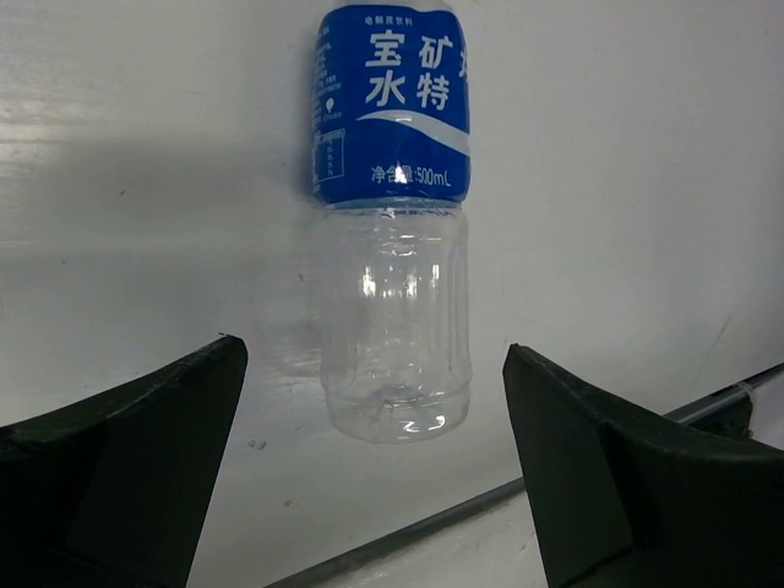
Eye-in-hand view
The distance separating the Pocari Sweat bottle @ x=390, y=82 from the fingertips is 9.4 centimetres.
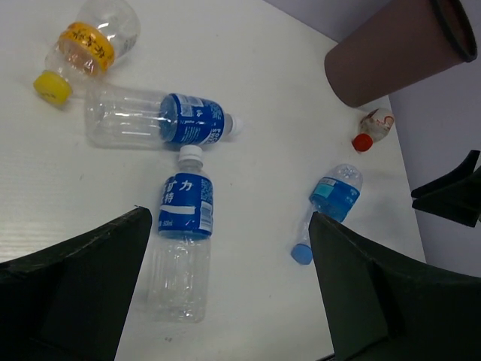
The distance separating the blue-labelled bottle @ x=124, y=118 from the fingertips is 28.5 centimetres.
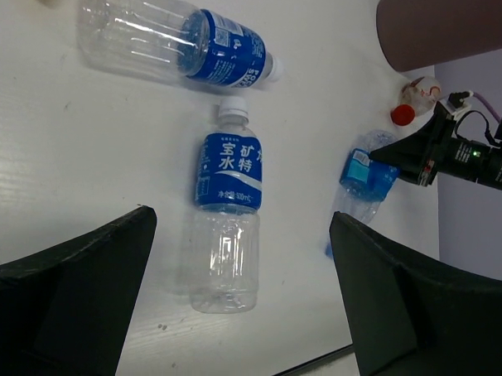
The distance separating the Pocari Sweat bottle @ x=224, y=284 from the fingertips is 21.5 centimetres.
